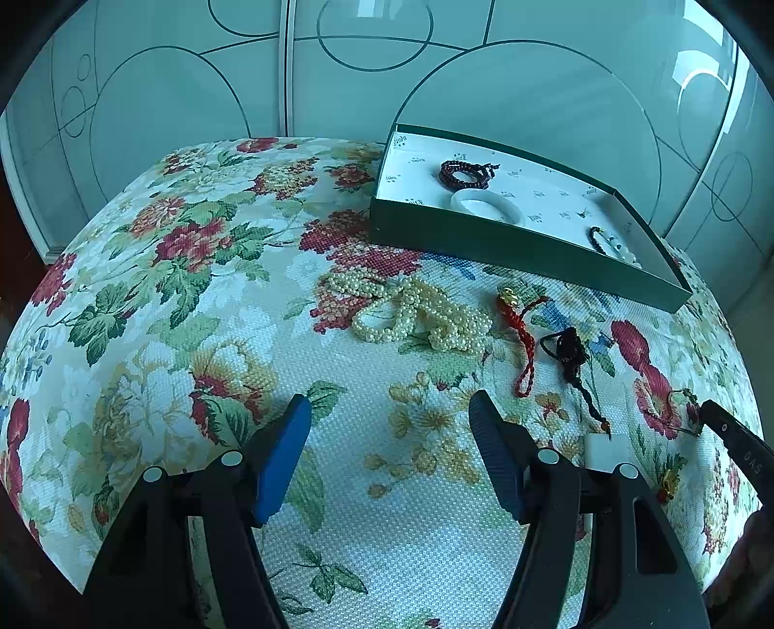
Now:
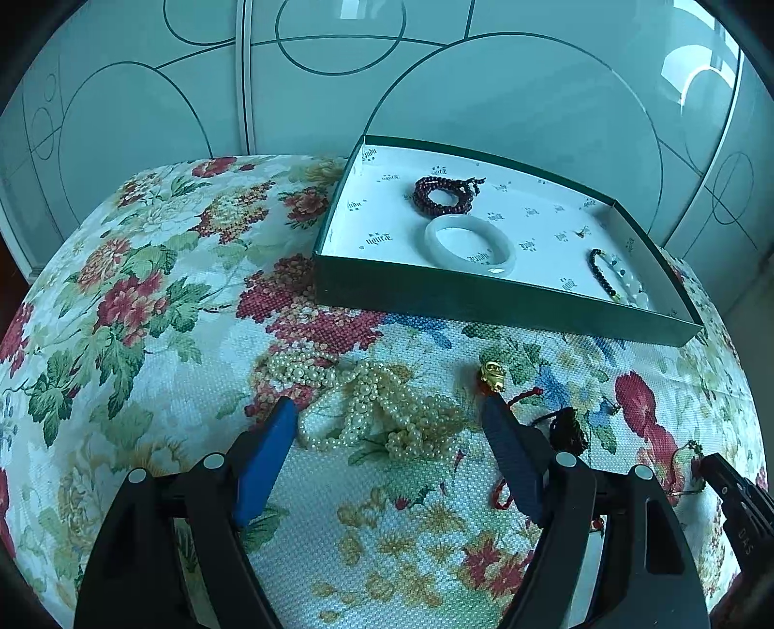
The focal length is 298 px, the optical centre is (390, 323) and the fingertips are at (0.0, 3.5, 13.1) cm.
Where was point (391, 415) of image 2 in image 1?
[432, 315]
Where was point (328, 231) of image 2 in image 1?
[378, 188]
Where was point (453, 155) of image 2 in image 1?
[472, 144]
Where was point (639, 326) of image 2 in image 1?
[631, 283]
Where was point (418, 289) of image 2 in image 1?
[452, 231]
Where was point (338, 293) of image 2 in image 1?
[389, 230]
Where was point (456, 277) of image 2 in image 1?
[483, 223]
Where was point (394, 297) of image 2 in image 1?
[433, 238]
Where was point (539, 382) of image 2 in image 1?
[546, 312]
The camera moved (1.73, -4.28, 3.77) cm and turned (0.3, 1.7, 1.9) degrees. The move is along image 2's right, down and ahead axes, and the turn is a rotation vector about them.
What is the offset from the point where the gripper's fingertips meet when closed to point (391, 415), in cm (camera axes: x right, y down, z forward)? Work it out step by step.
In image 1: (432, 315)
Lens distortion: small
With the camera's turn undone = (432, 315) rotated by (-0.3, -1.7, -1.9) degrees = (423, 315)
Shift in y = 315 − 415 = -100 px
Pixels from centre = 315 − 323 = -8 px
Depth = (focal length × move down − pixels from centre × move ahead) / shift = (298 × (-4.28) − (-8) × 3.77) / (-100) = (-1275.44 − (-30.16)) / (-100) = -1245.28 / (-100) = 12.5 cm
Right of the camera ≈ 0.1 cm
Down from the camera ≈ 4.0 cm
Offset = (right, down, depth) − fingertips = (0.1, 4.0, 12.5) − (0.0, 3.5, 13.1) = (0.1, 0.5, -0.6) cm
Is that point where the fingertips would close? yes
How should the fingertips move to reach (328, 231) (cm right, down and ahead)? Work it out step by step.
In image 1: (378, 188)
Lens distortion: too large to triangulate
Depth ≈ 16.1 cm
Right of the camera ≈ -3.5 cm
Down from the camera ≈ -5.2 cm
Offset = (right, down, depth) − fingertips = (-3.5, -5.2, 16.1) − (0.0, 3.5, 13.1) = (-3.5, -8.7, 3.0) cm
Is that point where the fingertips would close? no
